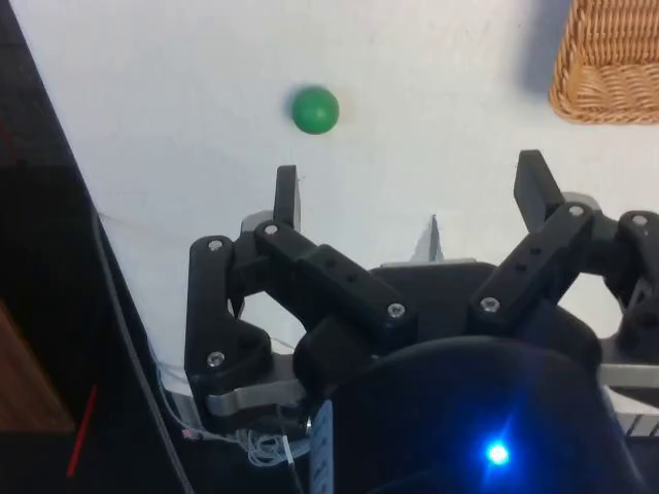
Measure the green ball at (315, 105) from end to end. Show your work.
Real size ~ 4.1 cm
Edges: (315, 87), (315, 134)
Size in pixels = 134 - 87 = 47 px
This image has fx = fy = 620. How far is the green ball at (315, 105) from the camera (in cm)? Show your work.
Distance = focal length * real size / size in pixels = 620 * 4.1 / 47 = 54.1 cm
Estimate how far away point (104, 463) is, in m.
1.10
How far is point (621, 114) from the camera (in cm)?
53.3
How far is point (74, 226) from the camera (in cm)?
151.8
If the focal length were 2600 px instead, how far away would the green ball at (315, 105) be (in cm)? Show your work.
Distance = focal length * real size / size in pixels = 2600 * 4.1 / 47 = 226.8 cm
